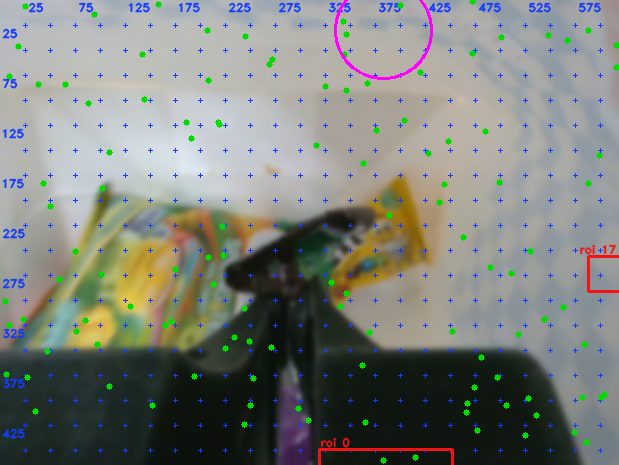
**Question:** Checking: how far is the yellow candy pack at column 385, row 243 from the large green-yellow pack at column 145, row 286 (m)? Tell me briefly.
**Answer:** Roughly 0.162 m in a straight line.

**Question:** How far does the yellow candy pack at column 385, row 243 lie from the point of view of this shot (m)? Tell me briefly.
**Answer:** 0.274 m from the camera.

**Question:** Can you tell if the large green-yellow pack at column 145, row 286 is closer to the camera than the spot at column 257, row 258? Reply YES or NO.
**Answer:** NO

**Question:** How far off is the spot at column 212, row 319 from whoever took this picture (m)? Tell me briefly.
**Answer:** Its depth is about 0.231 m.

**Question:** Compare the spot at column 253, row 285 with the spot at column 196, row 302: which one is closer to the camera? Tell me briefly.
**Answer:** The spot at column 253, row 285 is closer to the camera.

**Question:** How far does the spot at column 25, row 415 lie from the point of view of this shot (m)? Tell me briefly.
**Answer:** About 0.030 m.

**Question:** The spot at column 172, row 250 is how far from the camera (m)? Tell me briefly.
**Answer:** Approximately 0.243 m.

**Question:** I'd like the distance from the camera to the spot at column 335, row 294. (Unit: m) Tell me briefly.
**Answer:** I'd say 0.286 m.

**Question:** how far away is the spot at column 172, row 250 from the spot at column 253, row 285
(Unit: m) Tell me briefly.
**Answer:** They're about 0.142 m apart.

